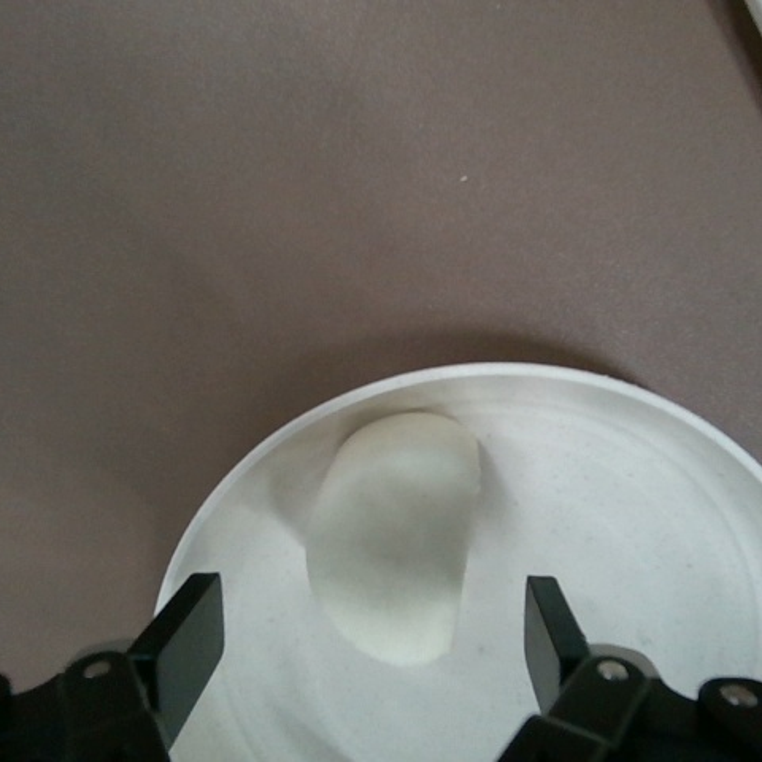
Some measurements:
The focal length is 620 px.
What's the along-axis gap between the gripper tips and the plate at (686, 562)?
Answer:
0.023 m
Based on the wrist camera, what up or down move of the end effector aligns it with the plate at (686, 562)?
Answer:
0.007 m up
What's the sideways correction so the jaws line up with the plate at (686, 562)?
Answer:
0.094 m right
